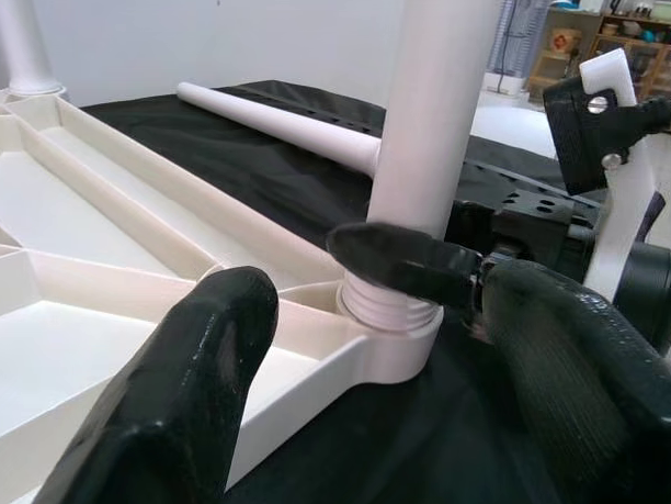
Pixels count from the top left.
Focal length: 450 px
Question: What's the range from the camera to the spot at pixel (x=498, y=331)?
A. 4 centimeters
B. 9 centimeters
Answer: B

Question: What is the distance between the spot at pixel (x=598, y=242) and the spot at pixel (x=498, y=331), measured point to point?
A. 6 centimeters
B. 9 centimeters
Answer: B

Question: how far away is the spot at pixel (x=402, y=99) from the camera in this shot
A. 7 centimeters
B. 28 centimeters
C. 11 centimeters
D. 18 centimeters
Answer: D

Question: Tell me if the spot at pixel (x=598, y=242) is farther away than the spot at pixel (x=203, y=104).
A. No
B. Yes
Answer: A

